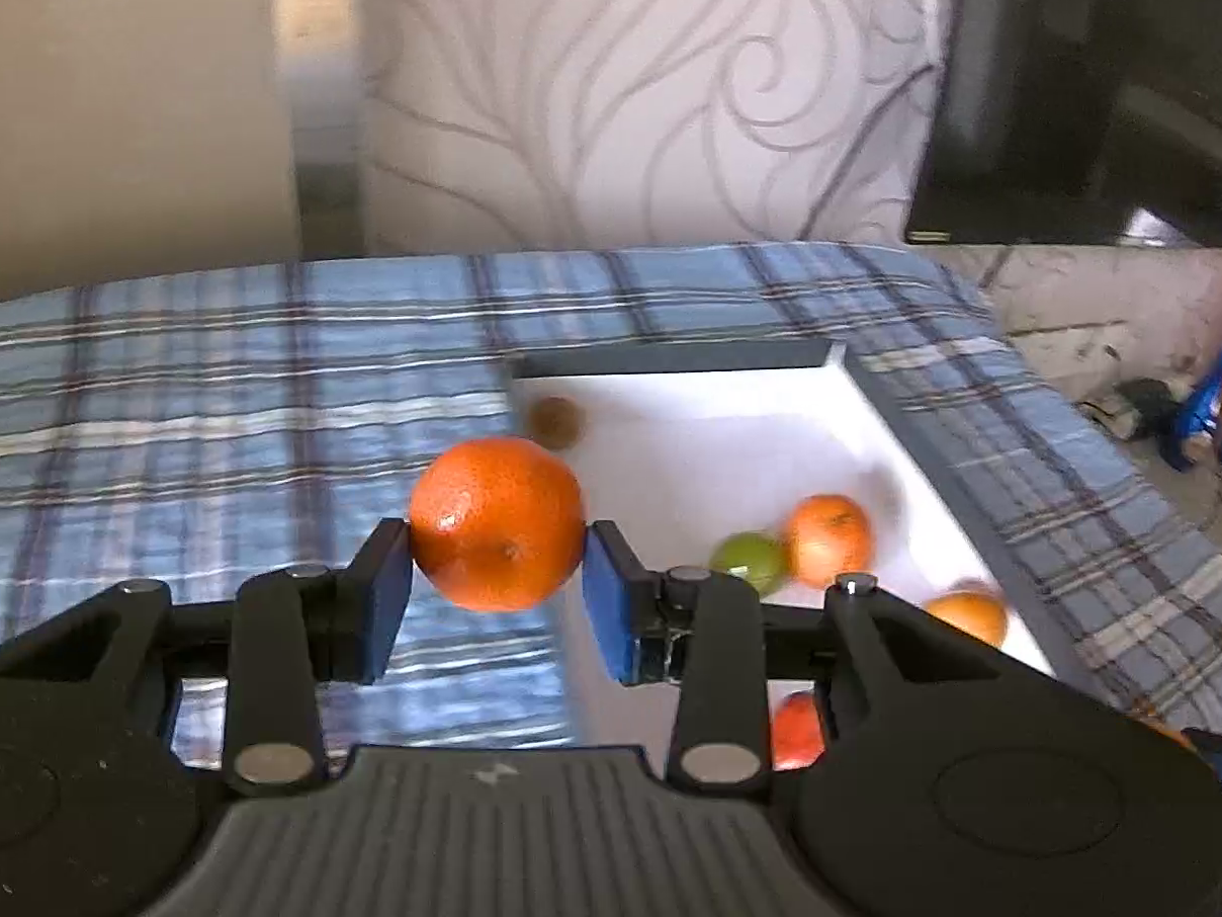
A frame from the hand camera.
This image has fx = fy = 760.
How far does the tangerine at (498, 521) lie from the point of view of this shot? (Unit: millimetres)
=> Approx. 138 millimetres
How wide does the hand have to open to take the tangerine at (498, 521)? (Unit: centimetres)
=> Approx. 3 centimetres
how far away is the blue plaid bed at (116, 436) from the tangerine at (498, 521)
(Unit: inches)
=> Approx. 11 inches
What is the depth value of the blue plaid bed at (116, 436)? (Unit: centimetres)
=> Approx. 33 centimetres
